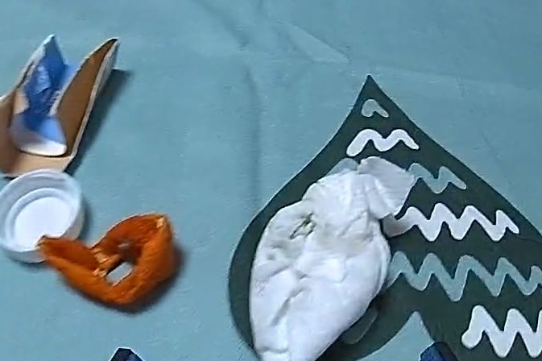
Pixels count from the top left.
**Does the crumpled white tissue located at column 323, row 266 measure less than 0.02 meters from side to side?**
nope

